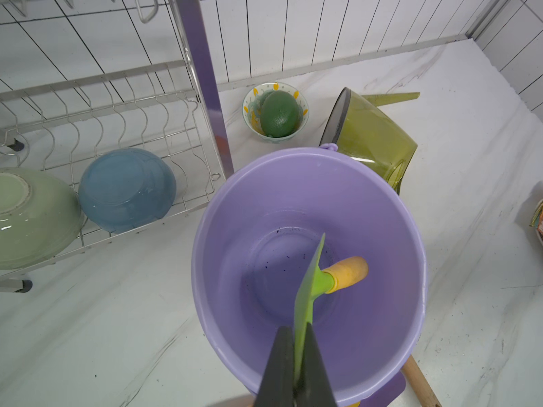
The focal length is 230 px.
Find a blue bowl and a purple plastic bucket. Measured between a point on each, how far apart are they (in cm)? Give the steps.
Blue bowl: pixel (126, 190), depth ≈ 28.2 cm
Purple plastic bucket: pixel (305, 192), depth ≈ 28.7 cm
Offset in the image plane ≈ 22.1 cm
Depth offset = 28.7 - 28.2 = 0.5 cm
Total distance = √(offset in the image plane² + depth offset²) = √(22.1² + 0.5²) = 22.1 cm
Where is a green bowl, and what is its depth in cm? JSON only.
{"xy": [15, 215], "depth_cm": 23.6}
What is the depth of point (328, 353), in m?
0.247
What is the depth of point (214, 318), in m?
0.179
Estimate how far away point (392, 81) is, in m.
0.534
